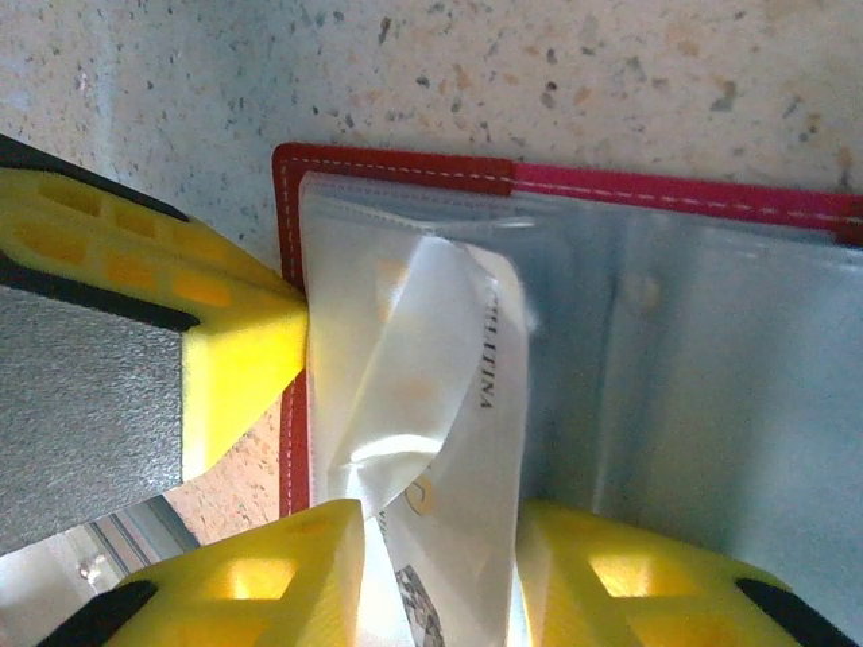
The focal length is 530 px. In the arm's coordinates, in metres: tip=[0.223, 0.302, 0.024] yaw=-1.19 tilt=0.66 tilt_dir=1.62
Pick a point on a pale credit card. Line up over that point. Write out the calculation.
Pale credit card: pixel (432, 379)
Where the gripper would land: (452, 515)
Offset right in the picture ≈ -0.005 m
Offset up in the picture ≈ 0.025 m
Picture right, in the arm's axes = (cos(yaw), sin(yaw)) = (cos(-1.19), sin(-1.19)) = (0.372, -0.928)
Picture up, in the arm's axes = (-sin(yaw), cos(yaw)) = (0.928, 0.372)
Move = offset right × picture right + offset up × picture up = -0.005 × (0.372, -0.928) + 0.025 × (0.928, 0.372) = (0.021, 0.014) m
Goal = tip + move = (0.223, 0.302) + (0.021, 0.014) = (0.244, 0.316) m
Length of the move = √(0.021² + 0.014²) = 0.025 m
Lined up before moving (within 0.02 m)? 0.025 ≥ 0.02, so no
